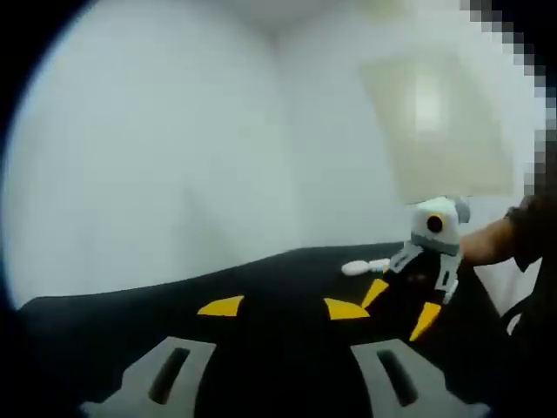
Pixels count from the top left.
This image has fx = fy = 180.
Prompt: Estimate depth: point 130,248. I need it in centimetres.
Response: 36.9

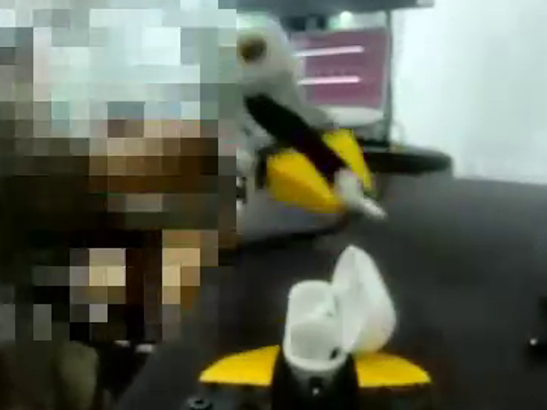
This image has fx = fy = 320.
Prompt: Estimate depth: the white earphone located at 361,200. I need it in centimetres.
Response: 17.6

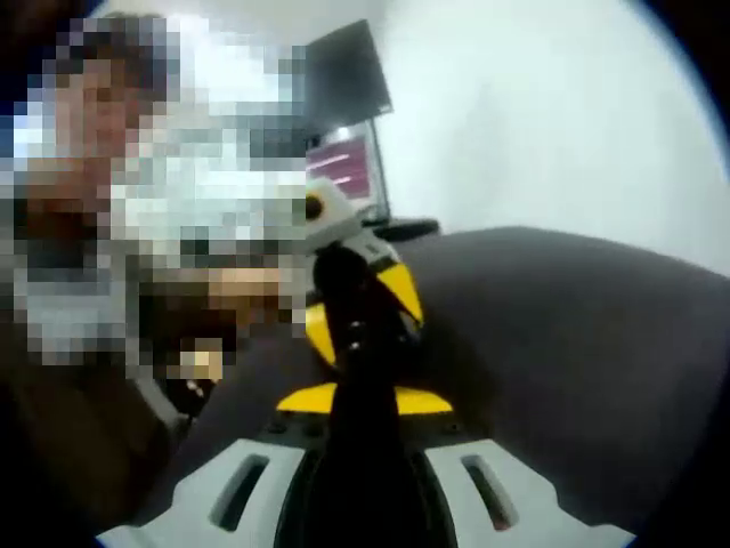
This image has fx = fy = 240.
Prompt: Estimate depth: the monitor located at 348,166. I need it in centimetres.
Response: 69.1

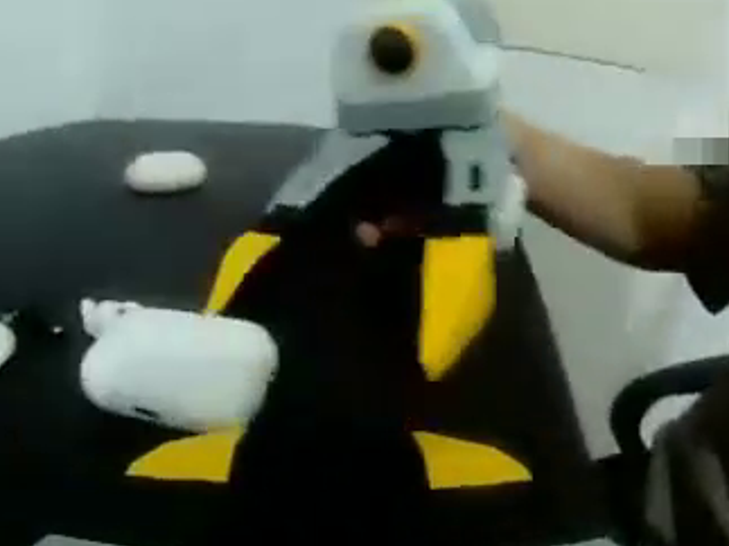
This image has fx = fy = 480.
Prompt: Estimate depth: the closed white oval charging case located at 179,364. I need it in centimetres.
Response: 12.4

